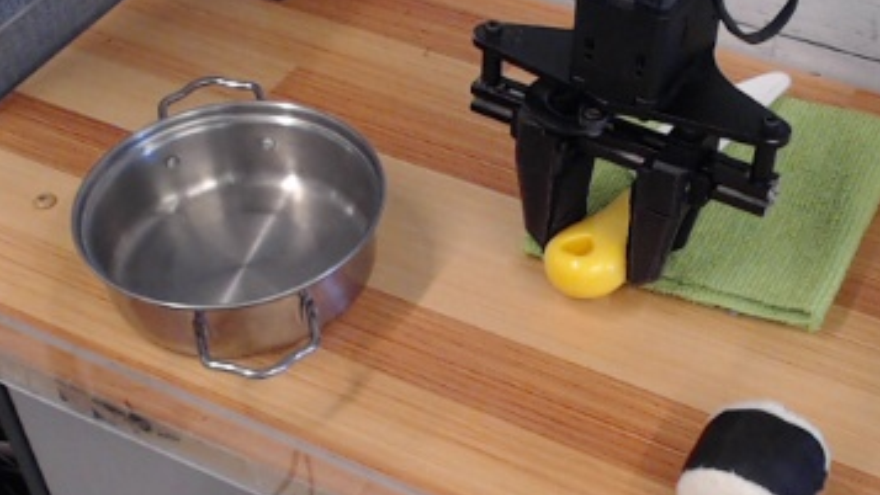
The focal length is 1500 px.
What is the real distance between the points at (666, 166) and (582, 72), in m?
0.037
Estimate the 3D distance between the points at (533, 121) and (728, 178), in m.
0.062
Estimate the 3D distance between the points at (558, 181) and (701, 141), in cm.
5.3
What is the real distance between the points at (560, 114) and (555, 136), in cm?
0.8
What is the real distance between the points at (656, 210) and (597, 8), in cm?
6.6
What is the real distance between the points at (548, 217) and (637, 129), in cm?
4.3
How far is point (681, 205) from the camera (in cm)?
44.8
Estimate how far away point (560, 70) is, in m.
0.449
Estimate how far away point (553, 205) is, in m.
0.481
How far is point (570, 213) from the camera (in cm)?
49.8
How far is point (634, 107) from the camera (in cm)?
43.7
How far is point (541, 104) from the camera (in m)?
0.460
